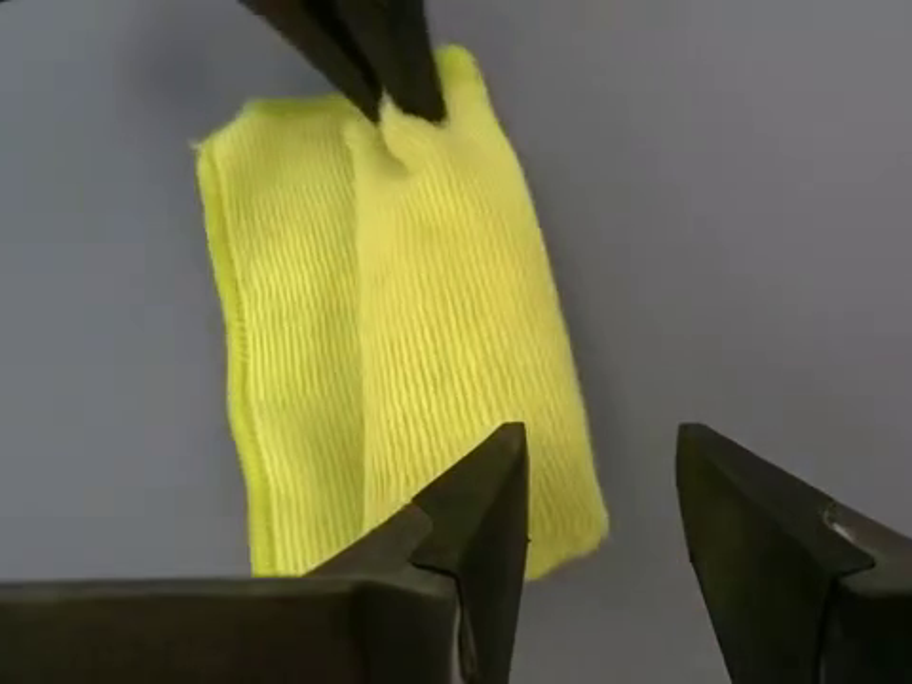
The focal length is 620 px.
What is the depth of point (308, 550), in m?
0.158
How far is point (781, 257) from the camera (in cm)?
18.2
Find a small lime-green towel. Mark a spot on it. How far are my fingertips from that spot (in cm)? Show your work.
Where the fingertips would meet: at (602, 456), depth ≈ 11.0 cm
Small lime-green towel: at (398, 341), depth ≈ 15.3 cm
Ahead = object depth − fingertip depth = 15.3 − 11.0 = 4.3 cm
Right of the fingertips ≈ -4.7 cm
Down from the fingertips ≈ -2.1 cm
Straight-line distance = √(ahead² + right² + down²) = √(4.3² + (-4.7)² + (-2.1)²) = 6.7 cm
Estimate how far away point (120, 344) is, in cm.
17.8
